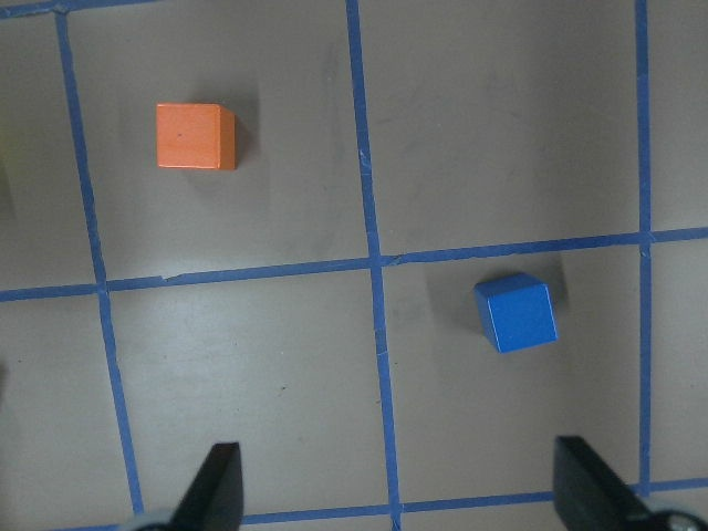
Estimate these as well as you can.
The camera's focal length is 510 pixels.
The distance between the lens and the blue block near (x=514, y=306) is 0.407m.
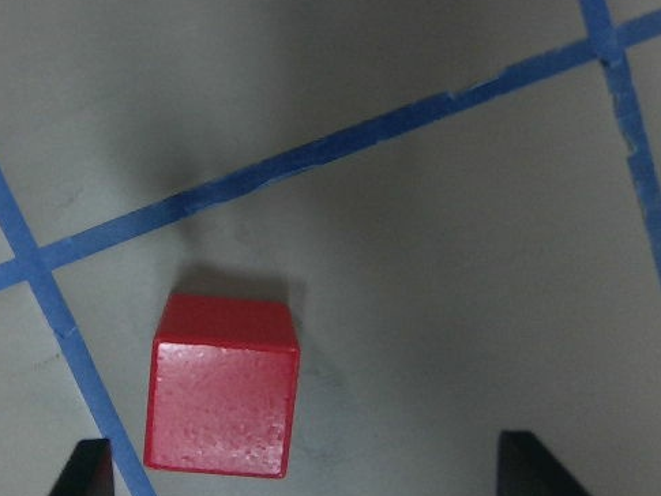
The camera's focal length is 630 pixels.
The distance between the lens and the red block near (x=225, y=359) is 0.209m.
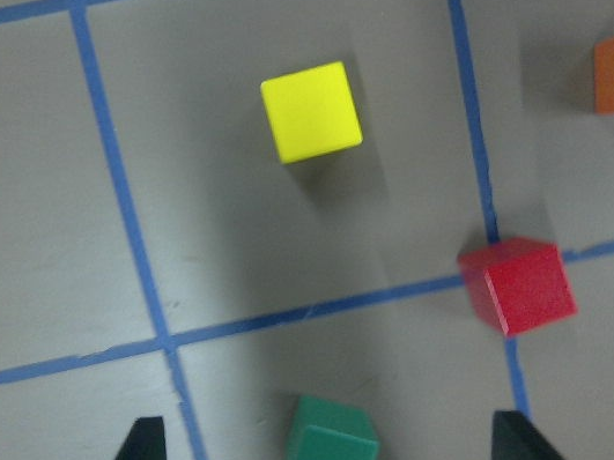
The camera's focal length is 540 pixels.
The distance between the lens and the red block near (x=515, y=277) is 0.329m.
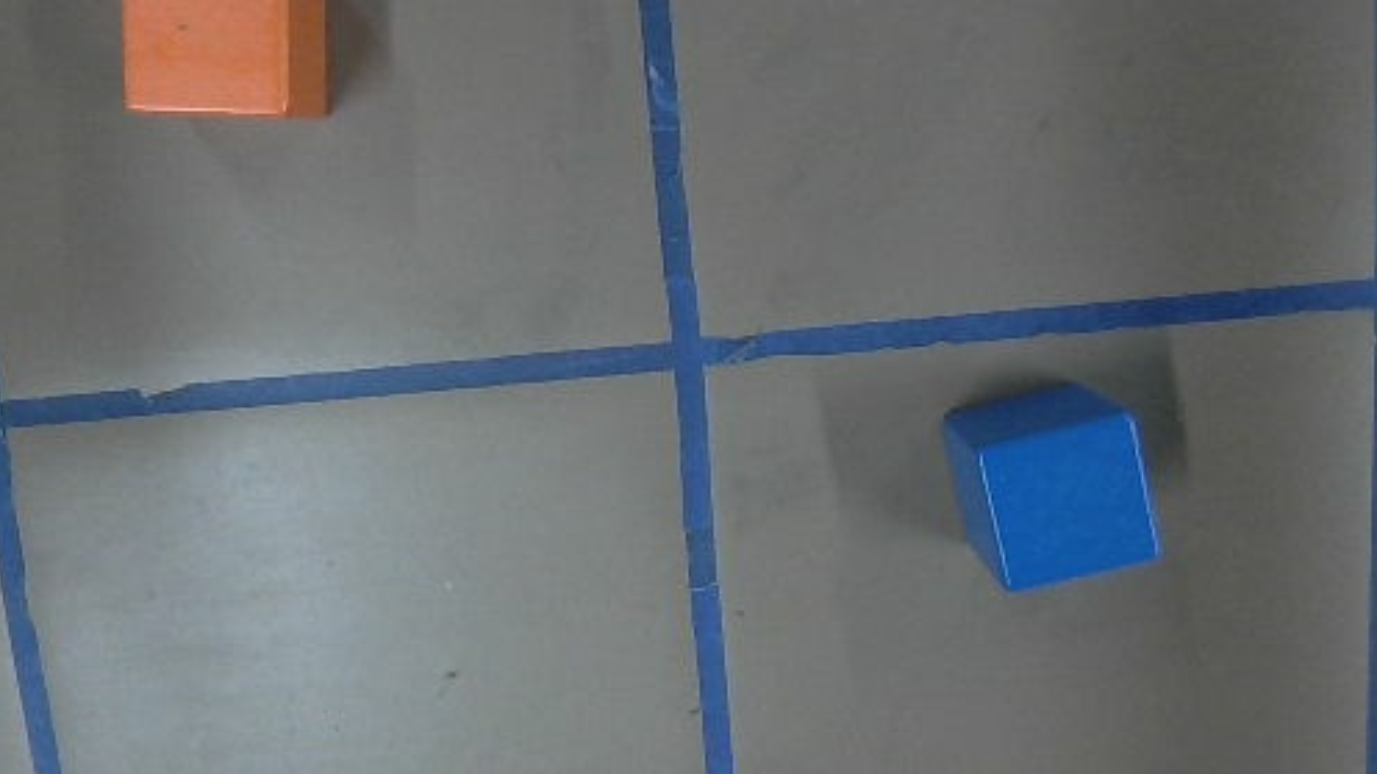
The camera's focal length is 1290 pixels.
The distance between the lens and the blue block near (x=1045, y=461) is 0.394m.
